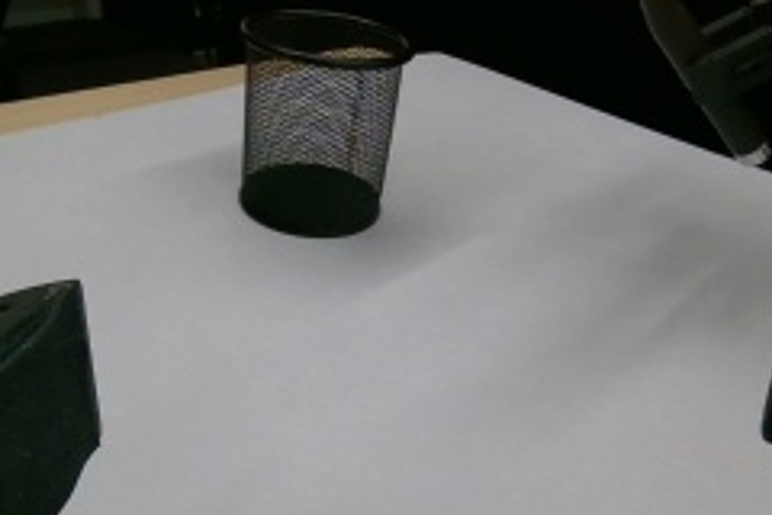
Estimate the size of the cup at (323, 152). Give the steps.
Physical size ≈ 12.7 cm
Edge pixels: (322, 236), (326, 14)
Apparent size = √((326 − 322)² + (236 − 14)²) = 222 px
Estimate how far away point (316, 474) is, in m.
0.25
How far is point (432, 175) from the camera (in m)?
0.48
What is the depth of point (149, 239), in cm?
36.1
